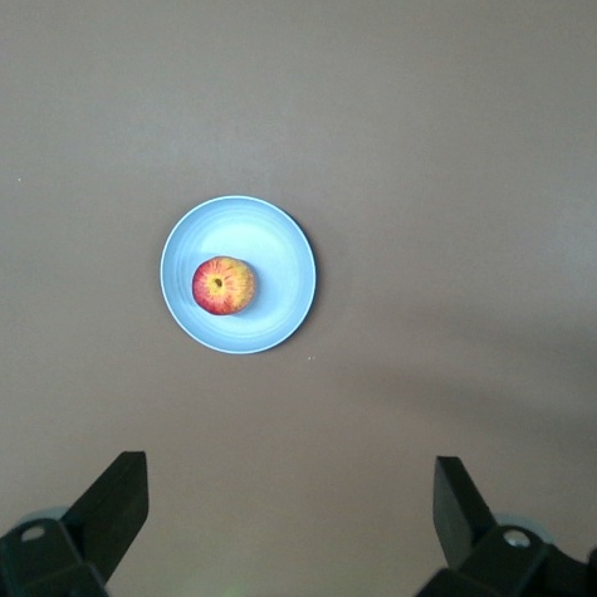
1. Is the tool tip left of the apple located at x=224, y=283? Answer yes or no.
No
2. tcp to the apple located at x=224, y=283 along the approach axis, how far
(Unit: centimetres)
~41.2 cm
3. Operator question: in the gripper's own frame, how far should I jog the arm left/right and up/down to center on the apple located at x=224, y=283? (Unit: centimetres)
10.5 cm left; 4.6 cm up
